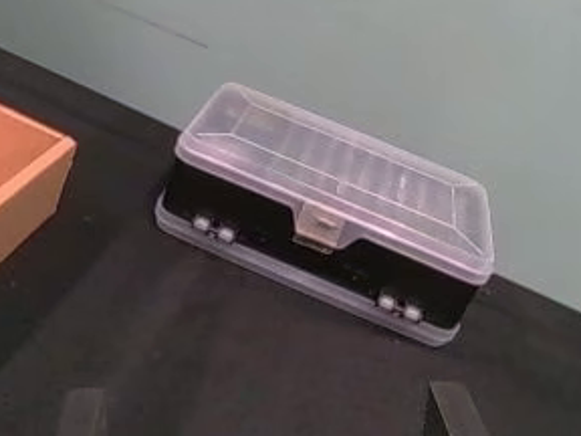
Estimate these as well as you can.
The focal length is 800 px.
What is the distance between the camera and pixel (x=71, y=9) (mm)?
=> 750 mm
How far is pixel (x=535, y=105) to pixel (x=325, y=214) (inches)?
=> 15.1 in
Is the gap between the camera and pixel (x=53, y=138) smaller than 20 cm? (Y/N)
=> N
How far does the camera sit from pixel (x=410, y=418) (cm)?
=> 34.3 cm
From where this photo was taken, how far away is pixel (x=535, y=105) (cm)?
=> 68.5 cm
